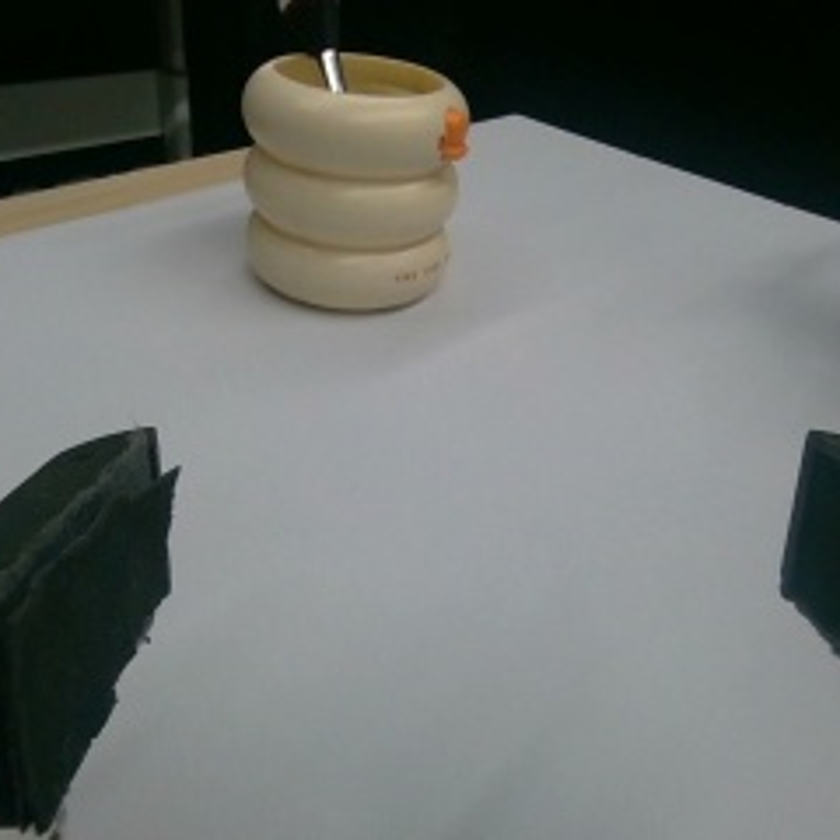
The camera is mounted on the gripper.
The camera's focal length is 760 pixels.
How wide is the cup located at (355, 152) where the fingers would close on it?
Answer:
Around 9.6 cm
So how far away from us is the makeup brush located at (309, 36) in this picture?
Answer:
Around 36.6 cm
What's the length of the vector from the makeup brush located at (309, 36) to the cup located at (355, 152)?
Answer:
Around 9.2 cm
Find the distance between the cup located at (355, 152) and the camera.
Answer:
Around 31.6 cm
